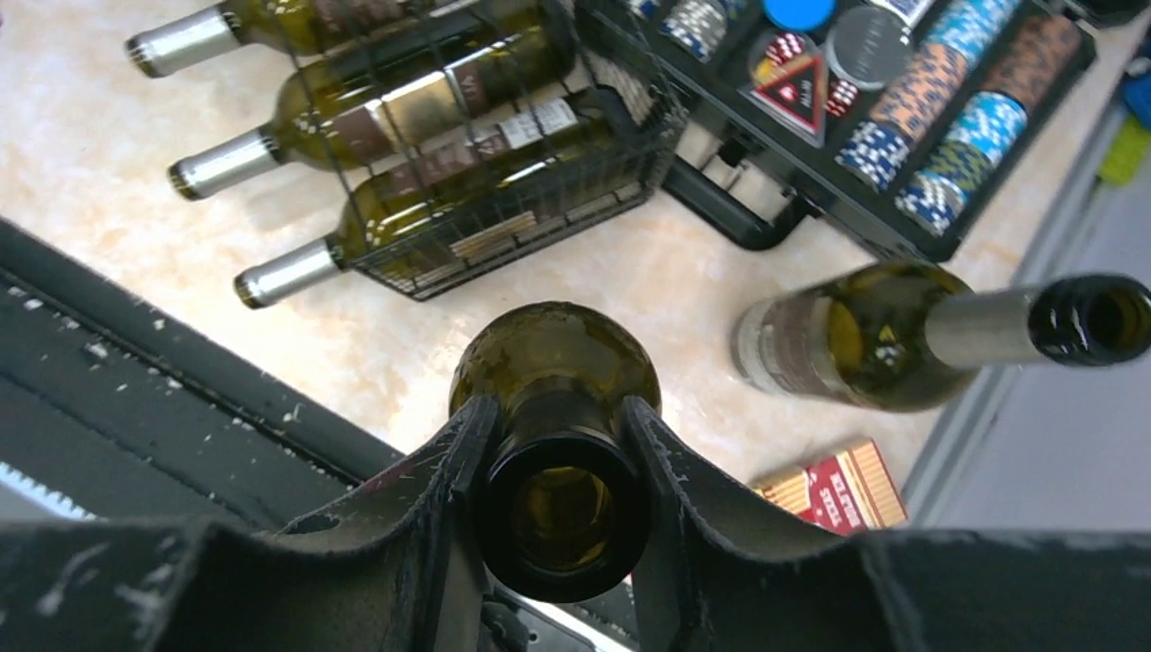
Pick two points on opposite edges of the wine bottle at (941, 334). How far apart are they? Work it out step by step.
Physical span ≈ 5.8 cm
Edge pixels: (941, 269), (941, 402)
Span in the image = 402 − 269 = 133 px
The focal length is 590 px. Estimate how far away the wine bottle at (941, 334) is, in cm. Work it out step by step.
Distance = focal length × physical span ÷ span in the image = 590 × 5.8 ÷ 133 = 25.7 cm
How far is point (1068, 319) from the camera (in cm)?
16.8
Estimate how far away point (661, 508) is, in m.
0.080
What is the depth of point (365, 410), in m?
0.454
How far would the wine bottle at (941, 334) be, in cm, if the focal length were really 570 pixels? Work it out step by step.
Distance = focal length × physical span ÷ span in the image = 570 × 5.8 ÷ 133 = 24.9 cm
